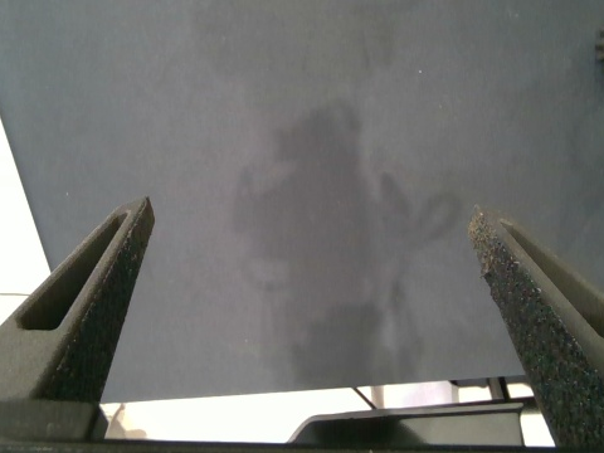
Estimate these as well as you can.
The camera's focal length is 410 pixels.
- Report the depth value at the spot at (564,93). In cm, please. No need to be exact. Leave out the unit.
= 29
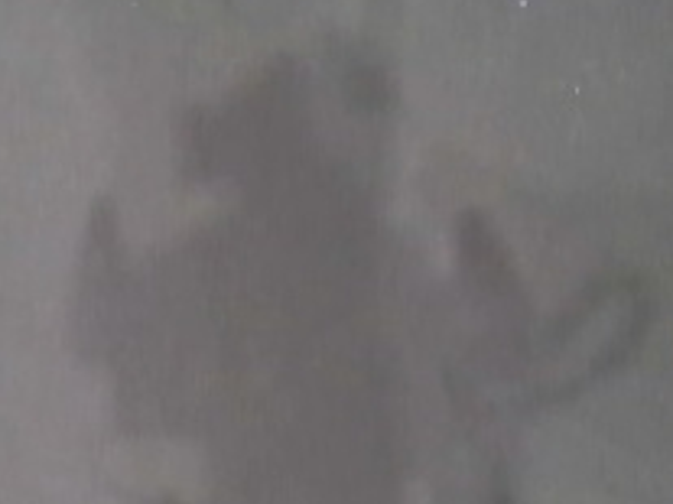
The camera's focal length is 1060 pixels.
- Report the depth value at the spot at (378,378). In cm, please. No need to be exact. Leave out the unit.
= 32
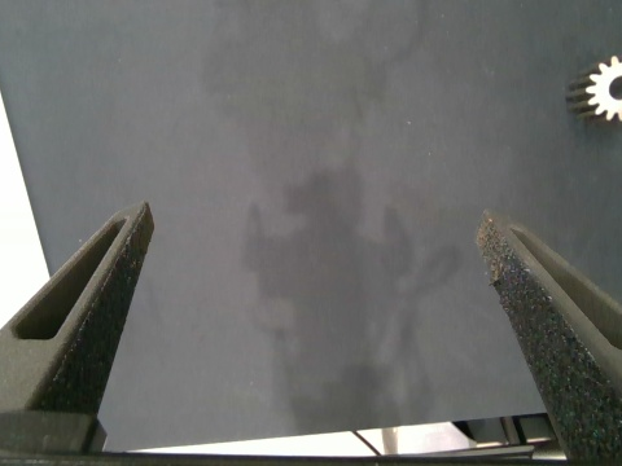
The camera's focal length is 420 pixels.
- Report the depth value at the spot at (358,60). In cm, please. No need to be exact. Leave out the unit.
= 32
